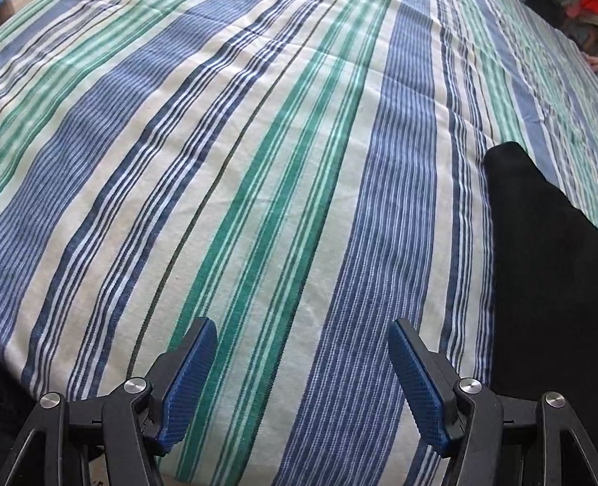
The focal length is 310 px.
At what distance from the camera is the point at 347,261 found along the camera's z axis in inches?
6.27

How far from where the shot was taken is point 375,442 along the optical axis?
0.128m

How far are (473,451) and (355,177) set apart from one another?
161mm

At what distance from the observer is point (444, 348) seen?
0.154m

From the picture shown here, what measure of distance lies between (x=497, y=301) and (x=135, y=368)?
213 millimetres

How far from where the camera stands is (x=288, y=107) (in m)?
0.202

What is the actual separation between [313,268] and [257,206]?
0.143ft

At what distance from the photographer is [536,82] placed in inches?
16.71

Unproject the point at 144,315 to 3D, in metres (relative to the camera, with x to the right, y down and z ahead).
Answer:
(-0.071, 0.033, 0.128)

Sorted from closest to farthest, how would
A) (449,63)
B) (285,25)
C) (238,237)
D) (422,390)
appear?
(422,390) → (238,237) → (285,25) → (449,63)

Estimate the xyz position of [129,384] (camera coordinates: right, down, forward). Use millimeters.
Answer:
(-47, 40, 72)

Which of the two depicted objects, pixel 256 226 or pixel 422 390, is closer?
pixel 422 390

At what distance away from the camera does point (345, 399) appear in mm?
133

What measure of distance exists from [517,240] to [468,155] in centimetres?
8.8

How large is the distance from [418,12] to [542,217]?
357mm

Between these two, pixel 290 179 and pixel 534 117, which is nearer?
pixel 290 179

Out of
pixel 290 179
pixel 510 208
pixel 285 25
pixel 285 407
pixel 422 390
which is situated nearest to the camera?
pixel 422 390

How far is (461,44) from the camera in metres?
0.340

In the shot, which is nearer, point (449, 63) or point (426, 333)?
point (426, 333)

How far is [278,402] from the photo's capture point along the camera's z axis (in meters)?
0.128

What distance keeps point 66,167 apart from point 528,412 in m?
0.242

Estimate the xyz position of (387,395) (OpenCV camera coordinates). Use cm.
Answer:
(4.4, 7.5, 13.8)

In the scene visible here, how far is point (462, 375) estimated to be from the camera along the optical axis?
149 mm
